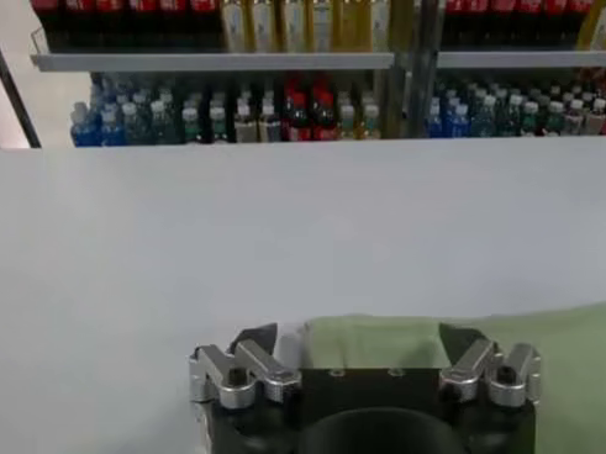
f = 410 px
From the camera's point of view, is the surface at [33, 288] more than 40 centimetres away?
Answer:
No
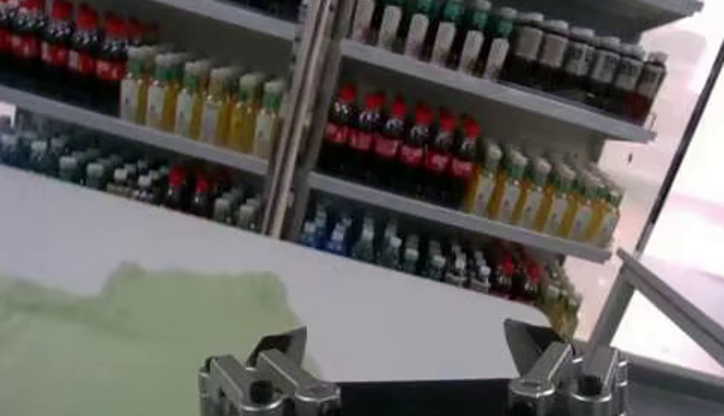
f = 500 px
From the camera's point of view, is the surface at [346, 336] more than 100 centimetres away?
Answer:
No
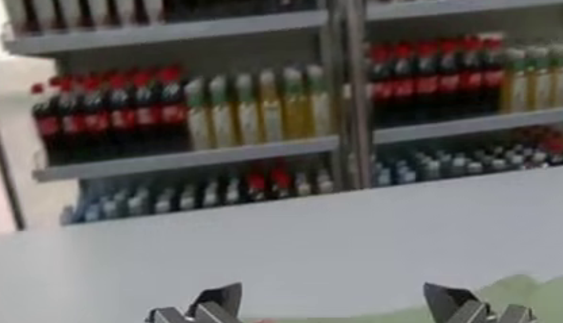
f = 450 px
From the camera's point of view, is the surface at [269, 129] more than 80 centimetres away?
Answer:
Yes
